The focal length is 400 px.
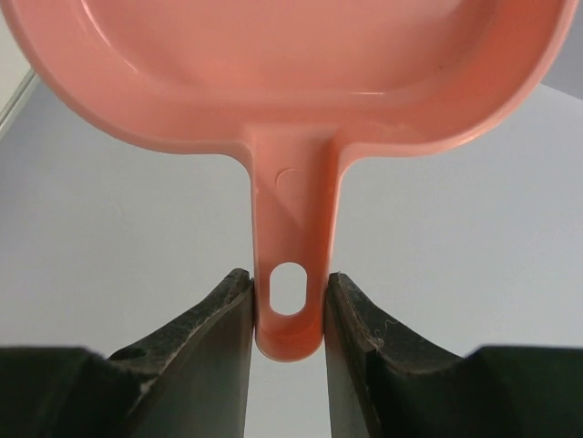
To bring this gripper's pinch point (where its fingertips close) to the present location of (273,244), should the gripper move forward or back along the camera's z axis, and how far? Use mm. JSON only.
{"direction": "back", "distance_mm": 26}

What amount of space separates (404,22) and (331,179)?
5.4cm

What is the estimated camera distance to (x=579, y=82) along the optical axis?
497 millimetres

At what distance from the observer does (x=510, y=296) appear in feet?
1.432

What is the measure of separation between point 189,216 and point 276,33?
356 millimetres

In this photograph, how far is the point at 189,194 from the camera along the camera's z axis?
0.461 metres

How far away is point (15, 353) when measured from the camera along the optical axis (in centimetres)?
3.3

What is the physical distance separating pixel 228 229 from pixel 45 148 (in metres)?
0.243

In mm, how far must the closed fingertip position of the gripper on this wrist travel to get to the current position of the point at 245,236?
305

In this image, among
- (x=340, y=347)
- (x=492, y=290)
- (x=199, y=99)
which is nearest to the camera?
(x=340, y=347)

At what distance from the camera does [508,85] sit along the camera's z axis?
0.353ft

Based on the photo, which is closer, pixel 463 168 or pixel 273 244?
pixel 273 244

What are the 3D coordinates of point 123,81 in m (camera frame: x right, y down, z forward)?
(-0.049, -0.040, 0.115)

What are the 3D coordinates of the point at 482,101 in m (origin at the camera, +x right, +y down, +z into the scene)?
(0.054, -0.033, 0.111)

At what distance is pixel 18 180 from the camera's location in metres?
0.464

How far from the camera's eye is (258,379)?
1.382ft

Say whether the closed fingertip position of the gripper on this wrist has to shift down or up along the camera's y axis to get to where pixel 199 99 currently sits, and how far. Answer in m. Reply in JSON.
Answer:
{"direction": "up", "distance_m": 0.055}

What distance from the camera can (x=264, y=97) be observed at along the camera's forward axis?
125 millimetres

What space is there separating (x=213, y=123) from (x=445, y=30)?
0.250ft

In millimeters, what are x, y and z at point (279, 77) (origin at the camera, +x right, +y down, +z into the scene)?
(-4, -45, 126)

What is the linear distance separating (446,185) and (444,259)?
0.086 m

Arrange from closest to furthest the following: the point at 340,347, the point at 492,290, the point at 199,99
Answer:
1. the point at 340,347
2. the point at 199,99
3. the point at 492,290

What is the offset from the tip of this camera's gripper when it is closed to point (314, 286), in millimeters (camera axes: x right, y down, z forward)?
(9, 4, -22)

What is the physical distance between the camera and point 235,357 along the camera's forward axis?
0.105 meters

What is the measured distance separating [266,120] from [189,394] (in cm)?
7.7

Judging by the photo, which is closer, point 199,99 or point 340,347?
point 340,347

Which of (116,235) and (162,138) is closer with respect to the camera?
(162,138)
